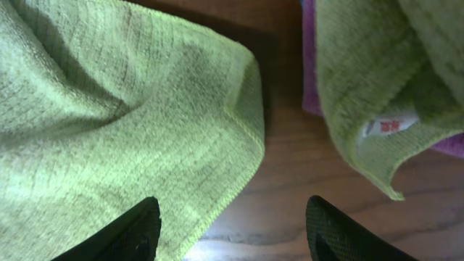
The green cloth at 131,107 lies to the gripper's left.
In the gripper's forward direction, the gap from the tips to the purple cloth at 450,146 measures 3.7 cm.
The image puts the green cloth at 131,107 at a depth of 16.5 cm.
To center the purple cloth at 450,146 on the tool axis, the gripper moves 11.6 cm to the right and 1.2 cm up.
